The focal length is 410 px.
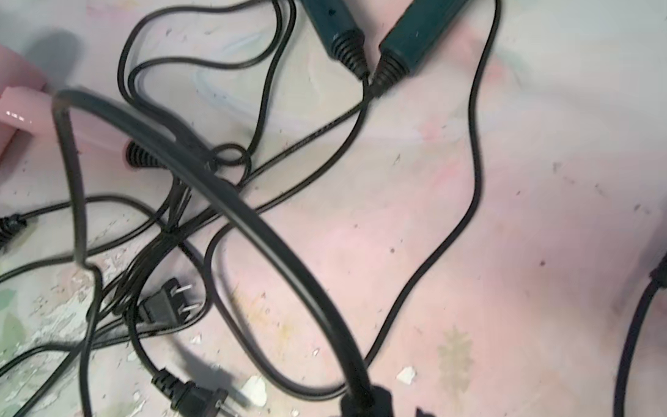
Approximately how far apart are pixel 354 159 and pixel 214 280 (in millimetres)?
130

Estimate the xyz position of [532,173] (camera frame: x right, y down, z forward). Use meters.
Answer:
(0.136, -0.022, 0.268)

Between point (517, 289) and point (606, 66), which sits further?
point (606, 66)

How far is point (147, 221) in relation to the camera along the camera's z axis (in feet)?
1.062

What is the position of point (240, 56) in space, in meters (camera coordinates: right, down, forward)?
(-0.079, -0.124, 0.365)

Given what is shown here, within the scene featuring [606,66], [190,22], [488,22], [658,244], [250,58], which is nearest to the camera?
[658,244]

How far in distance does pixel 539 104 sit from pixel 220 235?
247mm

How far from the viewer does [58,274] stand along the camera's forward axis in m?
0.342

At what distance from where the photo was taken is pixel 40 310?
0.336 metres

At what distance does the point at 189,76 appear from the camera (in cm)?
37.1

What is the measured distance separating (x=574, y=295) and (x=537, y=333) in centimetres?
3.2

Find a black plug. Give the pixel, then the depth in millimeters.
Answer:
(365, 398), 82 millimeters

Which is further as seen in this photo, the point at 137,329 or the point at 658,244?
the point at 137,329

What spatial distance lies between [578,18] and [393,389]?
0.281m

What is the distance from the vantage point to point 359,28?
0.312 meters

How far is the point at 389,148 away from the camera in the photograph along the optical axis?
301mm

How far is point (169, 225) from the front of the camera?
31.8cm

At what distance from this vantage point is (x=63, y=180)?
1.207ft
